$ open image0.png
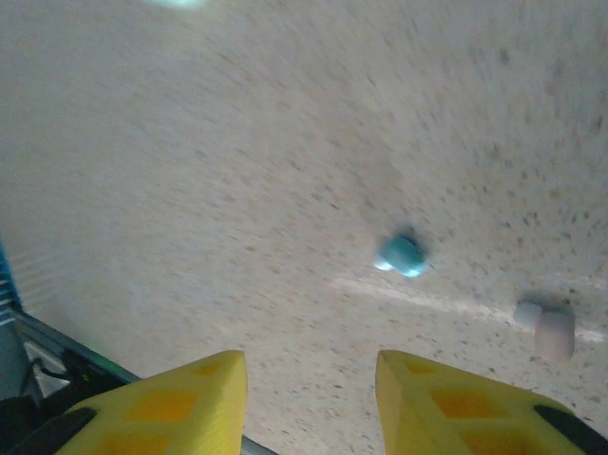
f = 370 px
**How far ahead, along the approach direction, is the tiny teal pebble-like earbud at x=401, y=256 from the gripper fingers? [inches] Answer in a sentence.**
Along the gripper's pointing direction, the tiny teal pebble-like earbud at x=401, y=256 lies ahead of the fingertips by 3.5 inches.

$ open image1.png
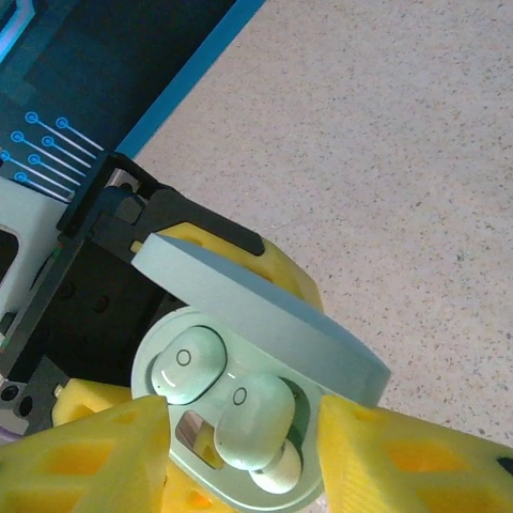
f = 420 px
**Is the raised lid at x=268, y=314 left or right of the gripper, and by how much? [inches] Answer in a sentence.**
The arm's lateral step to align the jaws with the raised lid at x=268, y=314 is 0.2 inches to the right.

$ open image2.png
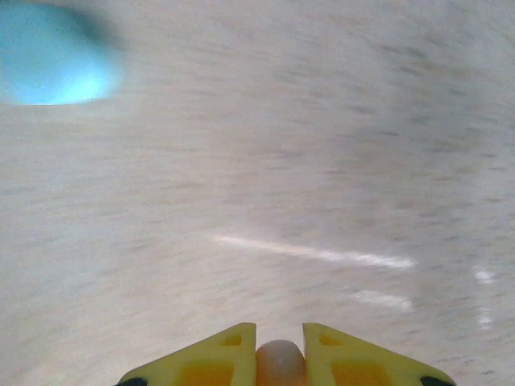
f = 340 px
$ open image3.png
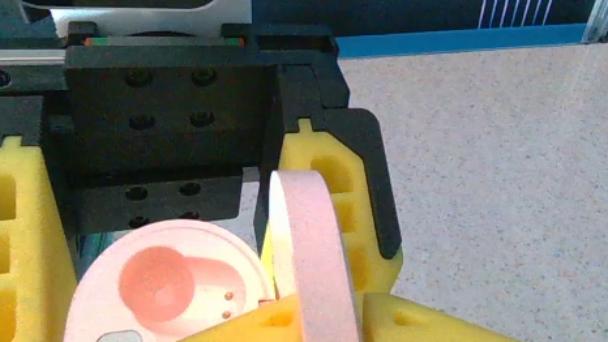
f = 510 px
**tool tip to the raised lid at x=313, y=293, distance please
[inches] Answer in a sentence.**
The raised lid at x=313, y=293 is located 0.9 inches from the end effector's fingertips.

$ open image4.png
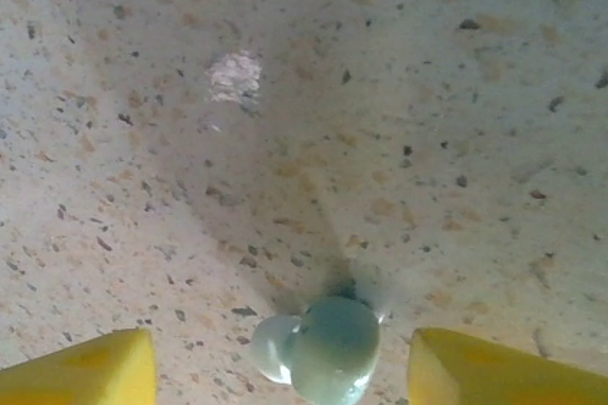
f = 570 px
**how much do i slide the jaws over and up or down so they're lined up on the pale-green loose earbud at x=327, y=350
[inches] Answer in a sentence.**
Pointing the fingers straight at the pale-green loose earbud at x=327, y=350 calls for a shift of 0.3 inches to the right and 0.1 inches up.

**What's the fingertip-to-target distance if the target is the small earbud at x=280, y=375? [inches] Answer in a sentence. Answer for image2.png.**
The straight-line distance between the gripper tips and the small earbud at x=280, y=375 is 0.5 inches.

